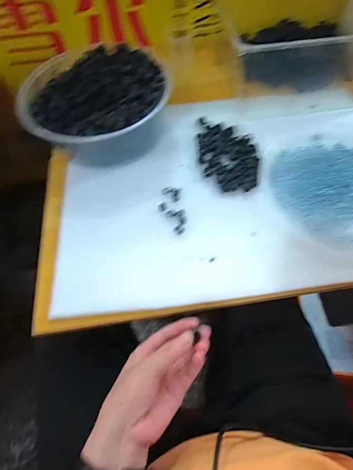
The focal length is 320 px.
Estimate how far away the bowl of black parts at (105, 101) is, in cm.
54.8
